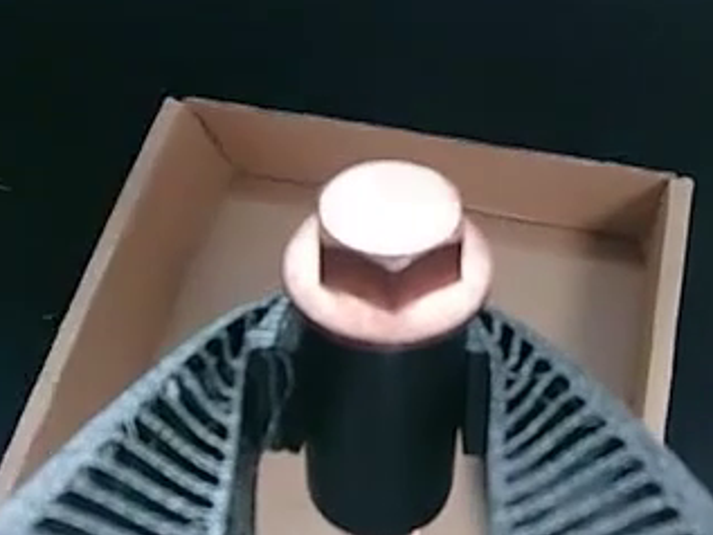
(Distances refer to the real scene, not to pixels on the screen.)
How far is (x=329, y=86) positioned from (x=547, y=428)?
0.253m

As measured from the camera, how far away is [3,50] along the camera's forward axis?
37.5cm

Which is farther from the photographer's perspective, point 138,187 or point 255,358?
point 138,187

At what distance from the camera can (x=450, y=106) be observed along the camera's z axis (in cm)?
33.3

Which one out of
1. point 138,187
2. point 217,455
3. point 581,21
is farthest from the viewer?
point 581,21

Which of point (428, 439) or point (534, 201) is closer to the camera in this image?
point (428, 439)

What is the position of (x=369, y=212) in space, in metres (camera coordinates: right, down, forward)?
(0.001, -0.006, 0.112)

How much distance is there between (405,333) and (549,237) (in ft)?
0.649

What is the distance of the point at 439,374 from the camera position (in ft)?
0.384

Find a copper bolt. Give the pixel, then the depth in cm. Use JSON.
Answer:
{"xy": [392, 241], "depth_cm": 10.9}

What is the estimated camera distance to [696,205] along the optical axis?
305mm

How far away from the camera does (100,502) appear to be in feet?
0.314

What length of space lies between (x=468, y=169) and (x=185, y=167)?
8.3 cm

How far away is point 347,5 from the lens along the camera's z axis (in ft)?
1.168

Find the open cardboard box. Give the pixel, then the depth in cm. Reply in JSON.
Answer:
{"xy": [417, 140], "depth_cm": 28.8}

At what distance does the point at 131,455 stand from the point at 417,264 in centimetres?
3.4

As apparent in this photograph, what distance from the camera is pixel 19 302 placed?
33.1 centimetres

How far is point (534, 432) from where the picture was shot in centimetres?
10.5

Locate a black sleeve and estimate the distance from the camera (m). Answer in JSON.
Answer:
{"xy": [372, 443], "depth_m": 0.122}

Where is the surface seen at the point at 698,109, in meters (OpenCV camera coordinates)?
(0.109, -0.050, 0.318)
